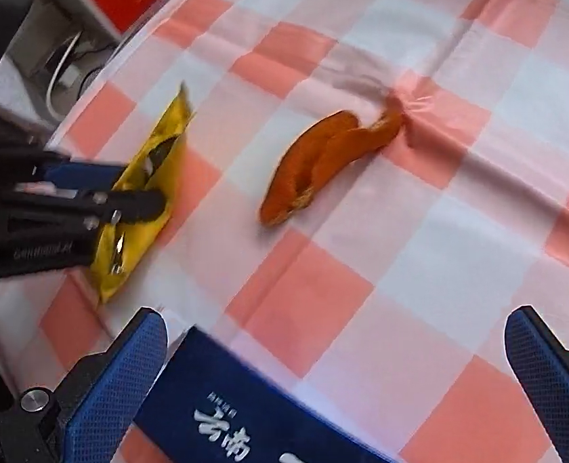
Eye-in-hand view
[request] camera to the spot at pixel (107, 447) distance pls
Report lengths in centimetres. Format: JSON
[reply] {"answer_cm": 7.9}
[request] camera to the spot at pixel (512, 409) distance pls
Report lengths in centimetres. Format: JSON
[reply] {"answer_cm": 15.0}
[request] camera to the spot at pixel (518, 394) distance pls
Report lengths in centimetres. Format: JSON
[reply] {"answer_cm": 15.2}
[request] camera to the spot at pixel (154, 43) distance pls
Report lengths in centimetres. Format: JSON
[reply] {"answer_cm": 31.9}
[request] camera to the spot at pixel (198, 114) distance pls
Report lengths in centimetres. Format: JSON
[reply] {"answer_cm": 26.9}
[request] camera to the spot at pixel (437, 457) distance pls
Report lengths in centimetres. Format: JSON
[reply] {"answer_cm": 15.5}
